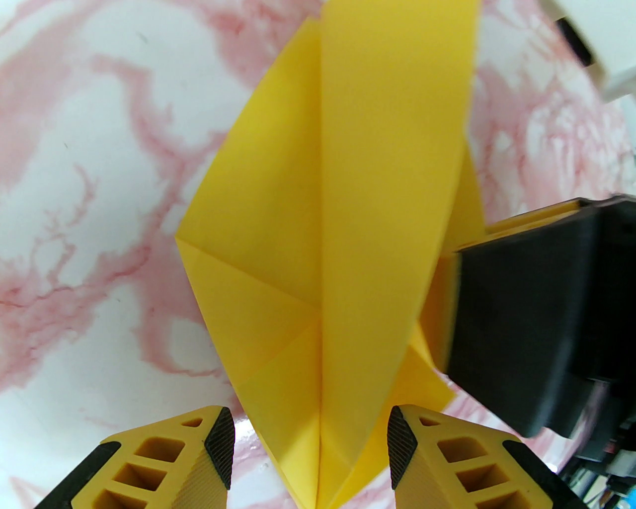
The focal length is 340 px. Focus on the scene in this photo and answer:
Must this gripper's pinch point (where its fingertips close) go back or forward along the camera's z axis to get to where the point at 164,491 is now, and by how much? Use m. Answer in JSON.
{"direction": "back", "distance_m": 0.044}

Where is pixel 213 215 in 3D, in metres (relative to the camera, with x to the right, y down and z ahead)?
(-0.029, -0.012, 0.101)

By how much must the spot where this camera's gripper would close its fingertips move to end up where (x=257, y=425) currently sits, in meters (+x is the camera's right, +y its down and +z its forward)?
(-0.013, 0.014, 0.015)

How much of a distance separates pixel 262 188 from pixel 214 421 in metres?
0.071

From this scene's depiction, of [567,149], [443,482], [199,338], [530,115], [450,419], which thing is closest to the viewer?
[443,482]

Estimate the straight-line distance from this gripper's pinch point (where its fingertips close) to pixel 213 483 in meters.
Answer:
0.033

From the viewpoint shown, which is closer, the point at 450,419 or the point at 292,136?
the point at 450,419

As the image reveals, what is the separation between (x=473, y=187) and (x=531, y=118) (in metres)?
0.089

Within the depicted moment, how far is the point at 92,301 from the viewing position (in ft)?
0.288

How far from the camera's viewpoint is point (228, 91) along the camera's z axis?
0.100 metres

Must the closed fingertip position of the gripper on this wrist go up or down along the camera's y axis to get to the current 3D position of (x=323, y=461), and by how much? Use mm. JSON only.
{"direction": "down", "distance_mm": 33}

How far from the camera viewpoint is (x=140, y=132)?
0.091 m

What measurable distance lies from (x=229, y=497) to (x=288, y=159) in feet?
0.432

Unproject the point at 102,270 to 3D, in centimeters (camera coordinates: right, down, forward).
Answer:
(-6.4, 0.4, 8.9)

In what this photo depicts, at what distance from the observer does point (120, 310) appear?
9.2 cm

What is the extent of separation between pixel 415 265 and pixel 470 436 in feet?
0.151

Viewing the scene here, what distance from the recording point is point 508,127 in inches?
5.93

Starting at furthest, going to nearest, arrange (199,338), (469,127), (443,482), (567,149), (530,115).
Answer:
(567,149)
(530,115)
(469,127)
(199,338)
(443,482)

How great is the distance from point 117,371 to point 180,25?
4.79 inches

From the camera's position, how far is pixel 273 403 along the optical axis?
107mm

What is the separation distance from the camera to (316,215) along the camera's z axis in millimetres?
110

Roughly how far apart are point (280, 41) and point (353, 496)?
0.606ft

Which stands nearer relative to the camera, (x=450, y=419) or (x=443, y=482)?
(x=443, y=482)

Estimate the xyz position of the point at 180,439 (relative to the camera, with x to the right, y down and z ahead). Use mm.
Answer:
(-31, 44, 68)

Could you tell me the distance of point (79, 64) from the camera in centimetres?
7.9

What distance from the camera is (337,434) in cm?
10.3
